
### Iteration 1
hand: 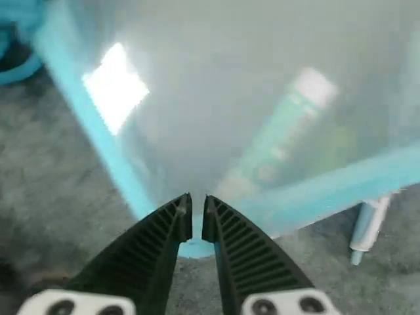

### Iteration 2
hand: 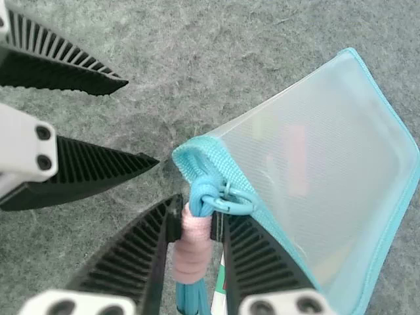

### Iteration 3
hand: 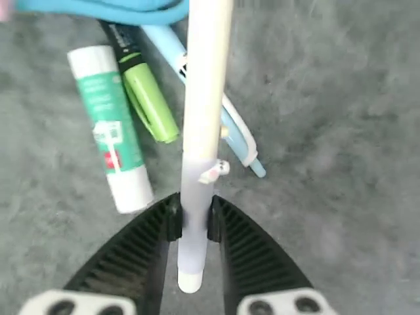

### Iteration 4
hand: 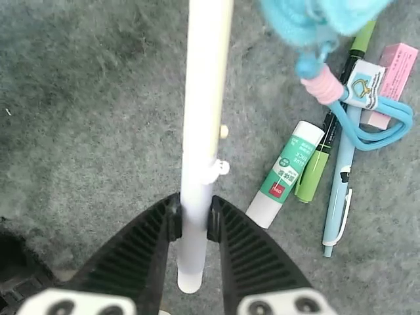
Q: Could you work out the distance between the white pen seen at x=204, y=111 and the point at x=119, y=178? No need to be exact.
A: 13 cm
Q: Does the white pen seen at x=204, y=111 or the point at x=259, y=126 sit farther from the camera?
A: the point at x=259, y=126
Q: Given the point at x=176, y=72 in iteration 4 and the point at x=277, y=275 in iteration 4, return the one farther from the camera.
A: the point at x=176, y=72 in iteration 4
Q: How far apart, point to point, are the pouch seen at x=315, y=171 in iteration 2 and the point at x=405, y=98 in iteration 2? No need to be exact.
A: 13 cm
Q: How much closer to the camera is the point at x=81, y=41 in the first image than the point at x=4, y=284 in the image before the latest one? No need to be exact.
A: 4 cm
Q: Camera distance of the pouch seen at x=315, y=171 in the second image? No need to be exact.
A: 26 cm
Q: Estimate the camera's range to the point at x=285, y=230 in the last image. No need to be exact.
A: 24 cm
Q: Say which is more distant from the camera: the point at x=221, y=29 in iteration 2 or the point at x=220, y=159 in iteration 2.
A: the point at x=221, y=29 in iteration 2
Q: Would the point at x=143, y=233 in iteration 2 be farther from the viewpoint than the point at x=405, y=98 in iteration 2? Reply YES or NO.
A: NO
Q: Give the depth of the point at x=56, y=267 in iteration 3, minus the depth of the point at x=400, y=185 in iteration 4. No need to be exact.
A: -6 cm
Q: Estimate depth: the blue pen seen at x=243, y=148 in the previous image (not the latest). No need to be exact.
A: 16 cm
